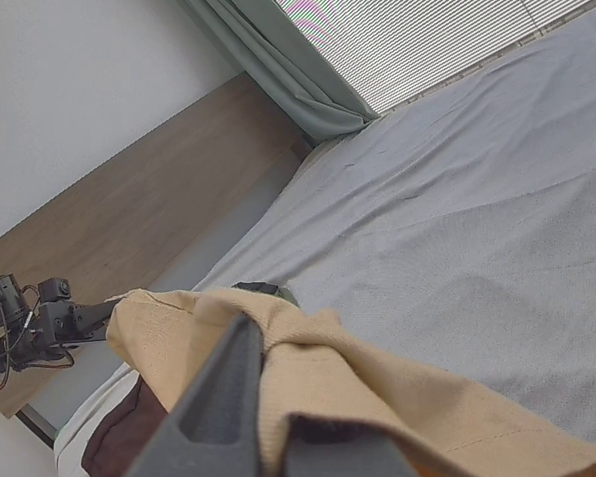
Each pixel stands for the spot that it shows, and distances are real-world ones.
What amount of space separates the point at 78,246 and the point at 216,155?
57.9 centimetres

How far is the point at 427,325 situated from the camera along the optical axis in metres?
0.414

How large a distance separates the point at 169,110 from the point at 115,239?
0.533m

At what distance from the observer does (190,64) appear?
123.2cm

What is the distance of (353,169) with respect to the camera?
98.5cm

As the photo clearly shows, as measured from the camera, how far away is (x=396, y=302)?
0.482 metres

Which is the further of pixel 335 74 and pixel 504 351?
pixel 335 74

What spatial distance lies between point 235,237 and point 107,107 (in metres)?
0.655

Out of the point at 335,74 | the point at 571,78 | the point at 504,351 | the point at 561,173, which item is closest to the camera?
the point at 504,351

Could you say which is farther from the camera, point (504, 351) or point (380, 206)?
point (380, 206)

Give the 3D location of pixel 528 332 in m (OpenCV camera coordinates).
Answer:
(0.226, 0.105, 0.312)

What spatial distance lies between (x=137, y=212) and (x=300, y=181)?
1.893 feet

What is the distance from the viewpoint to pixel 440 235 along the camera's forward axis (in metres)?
0.520

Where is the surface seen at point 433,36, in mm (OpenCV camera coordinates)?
(494, -670, 998)

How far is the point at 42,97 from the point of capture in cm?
86.8

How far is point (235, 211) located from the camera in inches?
48.54

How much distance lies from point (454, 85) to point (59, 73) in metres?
1.347

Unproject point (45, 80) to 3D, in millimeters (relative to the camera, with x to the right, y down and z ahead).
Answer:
(-865, -482, 873)

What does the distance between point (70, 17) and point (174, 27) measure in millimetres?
450

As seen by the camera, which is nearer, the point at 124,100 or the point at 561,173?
the point at 561,173

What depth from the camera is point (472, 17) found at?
2.932 ft

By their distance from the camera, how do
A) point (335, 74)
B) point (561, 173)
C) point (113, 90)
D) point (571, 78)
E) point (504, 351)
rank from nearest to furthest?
point (504, 351) < point (561, 173) < point (571, 78) < point (113, 90) < point (335, 74)

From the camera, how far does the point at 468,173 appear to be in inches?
22.91
